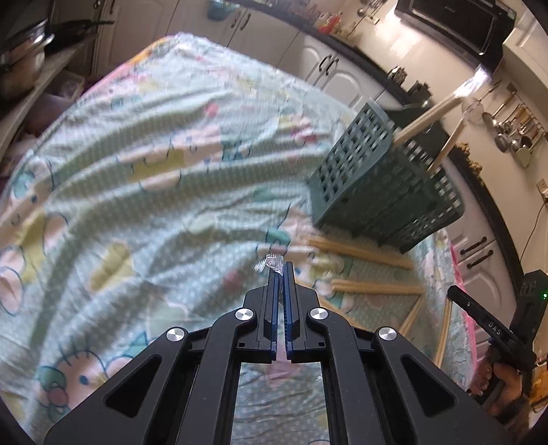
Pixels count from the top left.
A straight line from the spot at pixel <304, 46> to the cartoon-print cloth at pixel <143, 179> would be 147.1 centimeters long.
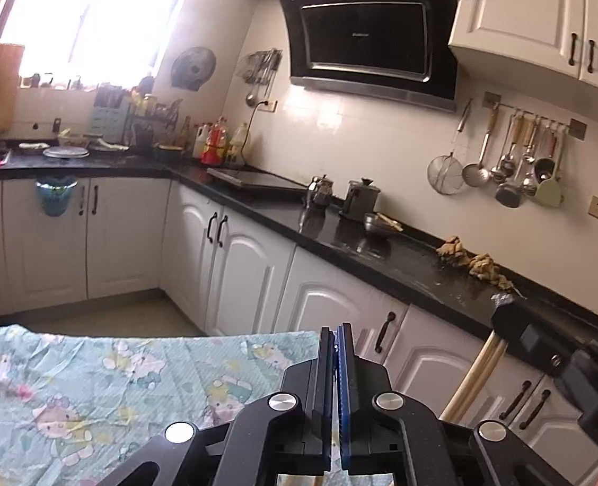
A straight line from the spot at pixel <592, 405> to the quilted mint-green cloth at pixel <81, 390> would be 59.5 centimeters long.
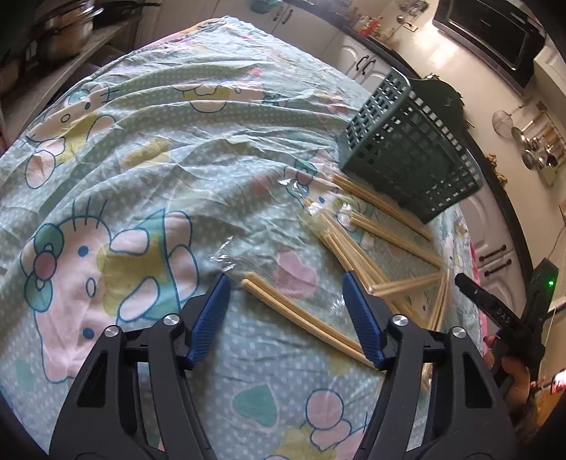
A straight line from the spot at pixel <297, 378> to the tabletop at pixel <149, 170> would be 15.9 centimeters long.
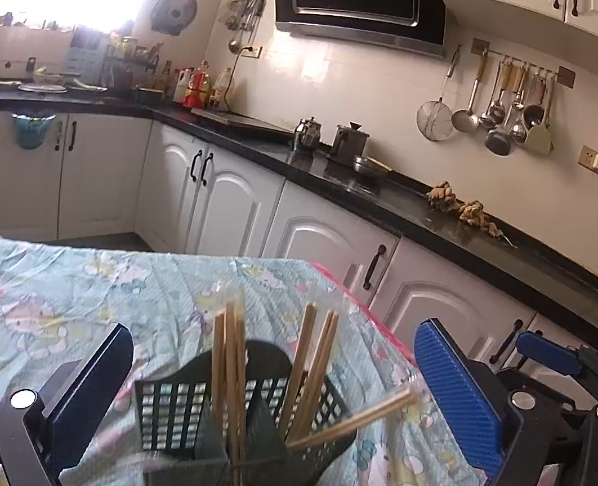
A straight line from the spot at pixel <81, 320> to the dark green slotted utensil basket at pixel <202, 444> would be 26.2 centimeters long.
